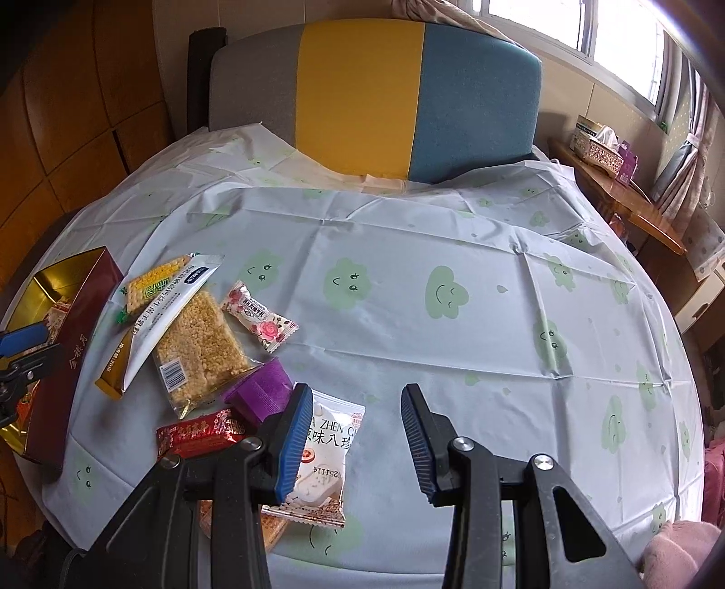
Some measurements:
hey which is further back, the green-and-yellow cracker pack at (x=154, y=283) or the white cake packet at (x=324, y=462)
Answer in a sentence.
Looking at the green-and-yellow cracker pack at (x=154, y=283) and the white cake packet at (x=324, y=462), the one further back is the green-and-yellow cracker pack.
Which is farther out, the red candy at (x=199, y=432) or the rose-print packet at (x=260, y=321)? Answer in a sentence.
Depth comparison of the red candy at (x=199, y=432) and the rose-print packet at (x=260, y=321): the farther is the rose-print packet.
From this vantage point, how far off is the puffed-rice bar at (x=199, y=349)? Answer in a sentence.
The z-distance from the camera to the puffed-rice bar at (x=199, y=349) is 19.7 cm.
